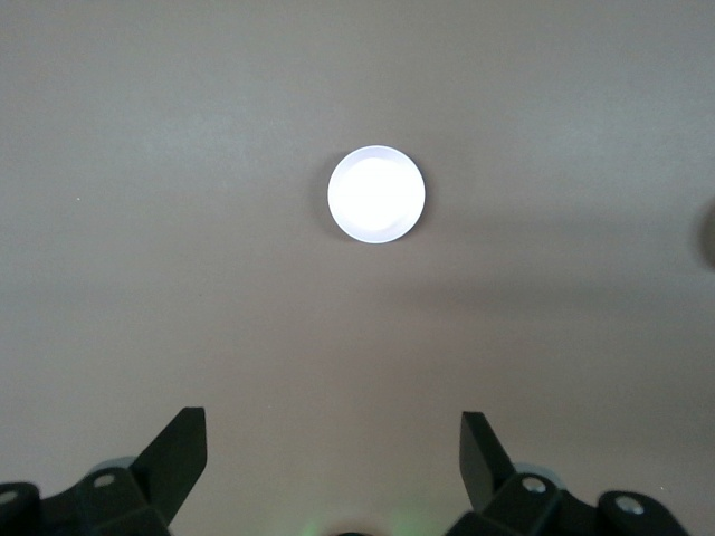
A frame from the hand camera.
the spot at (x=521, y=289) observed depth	24 inches
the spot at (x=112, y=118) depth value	22 inches
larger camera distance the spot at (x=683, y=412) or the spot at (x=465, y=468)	The spot at (x=683, y=412)
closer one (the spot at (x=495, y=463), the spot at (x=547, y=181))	The spot at (x=495, y=463)
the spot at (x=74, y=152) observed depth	23 inches
